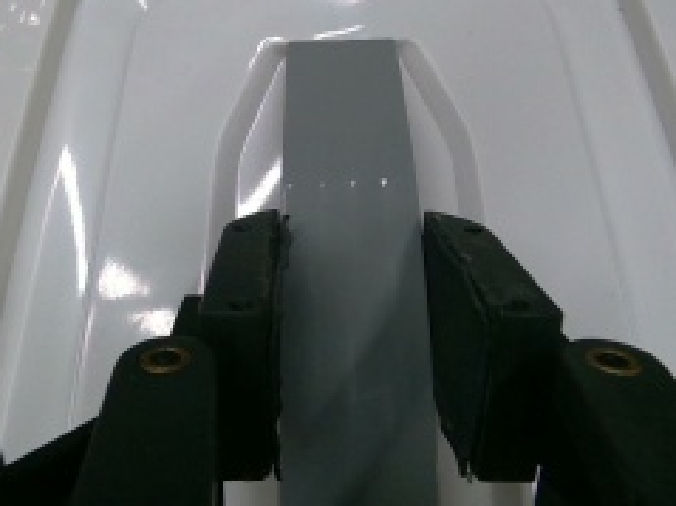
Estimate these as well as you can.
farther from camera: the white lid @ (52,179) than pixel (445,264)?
yes
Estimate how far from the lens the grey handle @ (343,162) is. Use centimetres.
approx. 10.4 centimetres
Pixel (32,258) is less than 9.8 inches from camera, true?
yes
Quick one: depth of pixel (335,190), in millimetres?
approx. 102 millimetres
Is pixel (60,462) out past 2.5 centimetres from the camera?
yes
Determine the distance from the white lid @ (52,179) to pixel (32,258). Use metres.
approx. 0.018 metres
